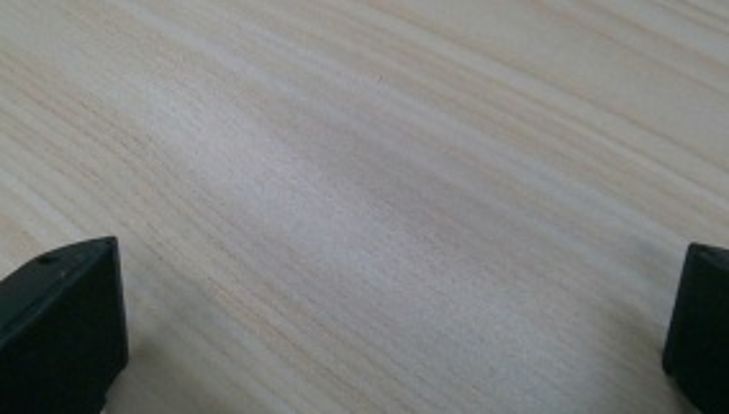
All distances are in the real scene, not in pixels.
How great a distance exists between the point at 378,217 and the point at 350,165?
0.01 m

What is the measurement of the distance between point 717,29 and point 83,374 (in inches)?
6.04

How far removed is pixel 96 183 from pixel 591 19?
0.396 feet

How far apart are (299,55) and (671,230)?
8.8 cm

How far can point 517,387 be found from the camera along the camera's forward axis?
0.322ft

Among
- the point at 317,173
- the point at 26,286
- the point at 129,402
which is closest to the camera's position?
the point at 26,286

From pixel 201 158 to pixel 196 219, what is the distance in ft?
0.05

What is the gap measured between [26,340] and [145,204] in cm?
5.6

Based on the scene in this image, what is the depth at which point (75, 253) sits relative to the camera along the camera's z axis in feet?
0.24

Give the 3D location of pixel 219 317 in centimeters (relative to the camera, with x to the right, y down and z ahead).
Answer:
(-2.7, 2.0, 10.1)

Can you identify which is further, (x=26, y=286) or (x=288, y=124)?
(x=288, y=124)

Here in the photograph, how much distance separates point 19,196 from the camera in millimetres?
111

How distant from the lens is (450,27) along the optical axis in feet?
0.45

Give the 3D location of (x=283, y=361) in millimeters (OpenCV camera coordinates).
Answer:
(-14, 28, 98)

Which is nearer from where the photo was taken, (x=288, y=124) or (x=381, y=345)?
(x=381, y=345)

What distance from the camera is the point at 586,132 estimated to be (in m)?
0.12

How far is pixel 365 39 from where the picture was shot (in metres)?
0.13

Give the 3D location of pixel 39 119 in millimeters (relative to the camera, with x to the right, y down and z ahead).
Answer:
(-72, -19, 119)

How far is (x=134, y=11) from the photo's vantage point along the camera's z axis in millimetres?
134

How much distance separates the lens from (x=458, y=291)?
4.16 inches

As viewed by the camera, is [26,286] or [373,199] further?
[373,199]

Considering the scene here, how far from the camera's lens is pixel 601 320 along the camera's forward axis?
10.4cm

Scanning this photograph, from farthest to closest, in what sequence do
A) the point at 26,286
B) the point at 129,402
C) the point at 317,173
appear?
the point at 317,173 → the point at 129,402 → the point at 26,286
